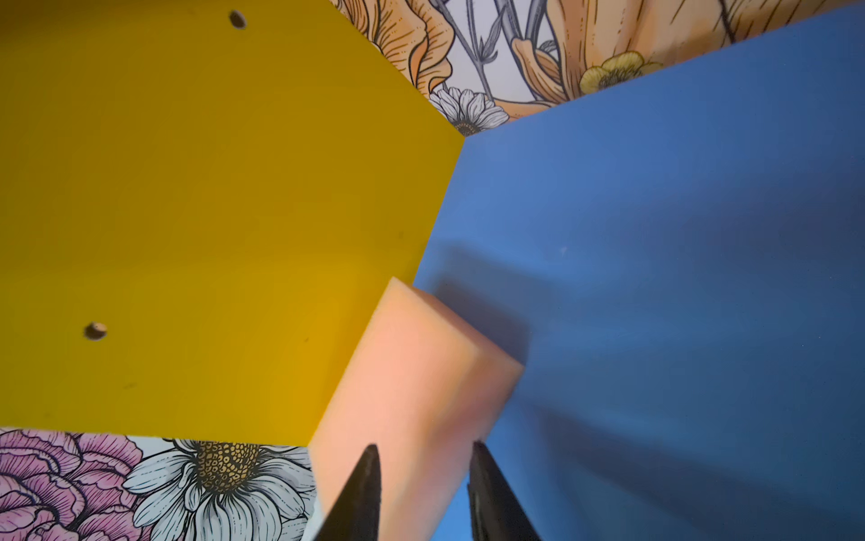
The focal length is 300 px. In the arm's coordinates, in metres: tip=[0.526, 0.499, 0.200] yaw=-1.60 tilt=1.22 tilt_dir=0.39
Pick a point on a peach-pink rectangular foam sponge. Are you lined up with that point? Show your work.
Peach-pink rectangular foam sponge: pixel (428, 382)
Where the gripper would land if lowered straight down: (488, 465)
Offset right in the image: about -0.005 m
Offset up in the image: about 0.026 m
Image right, in the arm's axes = (cos(yaw), sin(yaw)) = (cos(-1.60), sin(-1.60)) = (-0.029, -1.000)
Image up, in the arm's axes = (-sin(yaw), cos(yaw)) = (1.000, -0.029)
Move = offset right * image right + offset up * image up = -0.005 * (-0.029, -1.000) + 0.026 * (1.000, -0.029) = (0.026, 0.004) m
Goal = tip + move = (0.526, 0.499) + (0.026, 0.004) = (0.552, 0.503) m
Length of the move = sqrt(0.026^2 + 0.004^2) = 0.026 m
Lined up (within 0.02 m)? 0.026 >= 0.02, so no
